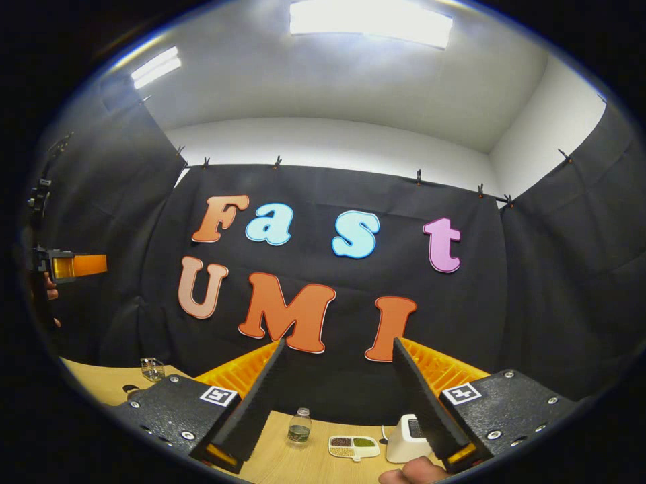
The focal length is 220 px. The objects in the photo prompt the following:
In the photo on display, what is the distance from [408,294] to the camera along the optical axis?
66.0 centimetres

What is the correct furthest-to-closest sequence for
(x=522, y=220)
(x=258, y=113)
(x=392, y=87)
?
(x=258, y=113), (x=392, y=87), (x=522, y=220)

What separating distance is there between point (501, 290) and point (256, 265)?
3.136 ft

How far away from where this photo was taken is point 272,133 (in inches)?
84.26

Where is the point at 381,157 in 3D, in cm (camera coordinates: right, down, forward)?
(59.4, -99.8, 201.5)

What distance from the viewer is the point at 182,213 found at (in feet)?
3.106

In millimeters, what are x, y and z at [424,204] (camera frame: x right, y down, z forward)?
(406, -177, 790)

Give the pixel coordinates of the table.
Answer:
[284, 460]

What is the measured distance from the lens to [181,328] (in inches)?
28.42

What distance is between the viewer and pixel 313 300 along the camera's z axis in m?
0.691

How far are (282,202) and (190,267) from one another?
0.520 metres

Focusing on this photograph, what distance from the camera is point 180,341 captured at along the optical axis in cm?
70.3

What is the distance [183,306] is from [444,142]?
3022 mm

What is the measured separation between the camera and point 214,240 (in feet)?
2.805

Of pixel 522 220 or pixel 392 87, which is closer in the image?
pixel 522 220

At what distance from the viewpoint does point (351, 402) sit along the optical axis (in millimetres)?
555

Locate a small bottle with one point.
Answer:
[299,427]

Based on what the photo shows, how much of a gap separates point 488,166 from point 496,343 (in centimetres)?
252.3

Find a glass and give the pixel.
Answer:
(153,368)

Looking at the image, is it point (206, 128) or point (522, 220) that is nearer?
point (522, 220)
